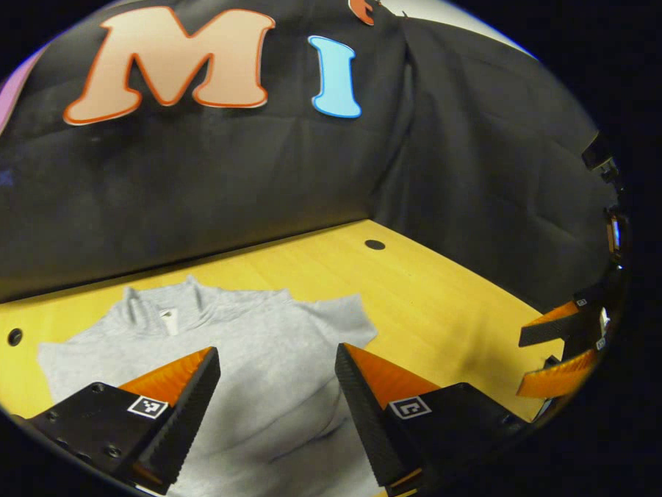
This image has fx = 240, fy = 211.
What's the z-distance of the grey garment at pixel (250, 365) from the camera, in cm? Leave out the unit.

24.1

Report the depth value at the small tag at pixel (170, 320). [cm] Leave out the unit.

27.2

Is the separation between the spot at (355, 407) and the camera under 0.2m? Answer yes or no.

yes

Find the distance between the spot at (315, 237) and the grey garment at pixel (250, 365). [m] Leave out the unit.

0.403

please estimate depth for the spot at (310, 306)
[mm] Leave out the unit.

362

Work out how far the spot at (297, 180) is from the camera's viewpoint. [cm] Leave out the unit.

46.5

